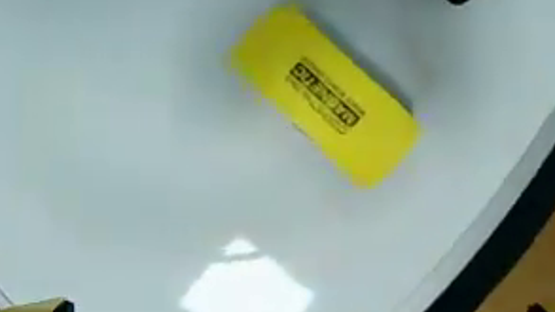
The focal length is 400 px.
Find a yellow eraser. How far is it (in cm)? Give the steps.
Position in the image: (285, 57)
Endpoints: (254, 26), (397, 161)
Apparent span = sqrt((397 - 254)**2 + (161 - 26)**2) = 197 px
Physical span ~ 11.1 cm
Depth = focal length * physical span / apparent span = 400 * 11.1 / 197 = 22.5 cm
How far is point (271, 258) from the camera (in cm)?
24.4
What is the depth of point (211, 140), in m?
0.24
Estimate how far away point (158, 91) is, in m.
0.24
